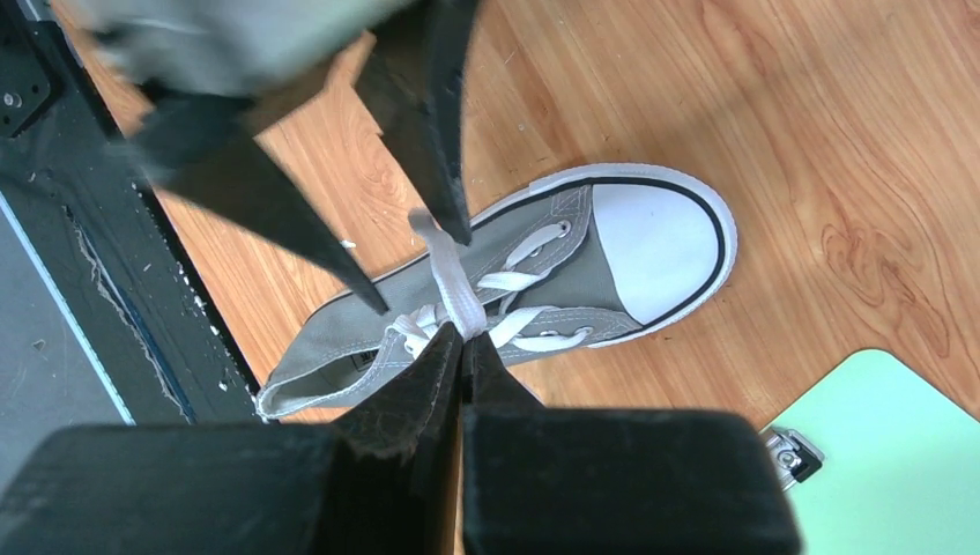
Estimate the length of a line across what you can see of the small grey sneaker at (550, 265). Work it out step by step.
Real size: about 23.1 cm
Edge pixels: (305, 323), (734, 223)
Size in the image = sqrt((734 - 305)^2 + (323 - 223)^2) = 441 px
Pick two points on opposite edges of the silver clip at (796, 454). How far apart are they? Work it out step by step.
Real size: about 2.6 cm
Edge pixels: (786, 429), (806, 478)
Size in the image = sqrt((806 - 786)^2 + (478 - 429)^2) = 53 px
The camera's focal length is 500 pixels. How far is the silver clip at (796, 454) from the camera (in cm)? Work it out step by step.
Depth = focal length * real size / size in the image = 500 * 2.6 / 53 = 24.5 cm
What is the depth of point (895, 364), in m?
0.24
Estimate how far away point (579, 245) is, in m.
0.23
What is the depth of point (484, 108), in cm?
27.7
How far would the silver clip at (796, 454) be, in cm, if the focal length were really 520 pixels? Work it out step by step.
Depth = focal length * real size / size in the image = 520 * 2.6 / 53 = 25.5 cm
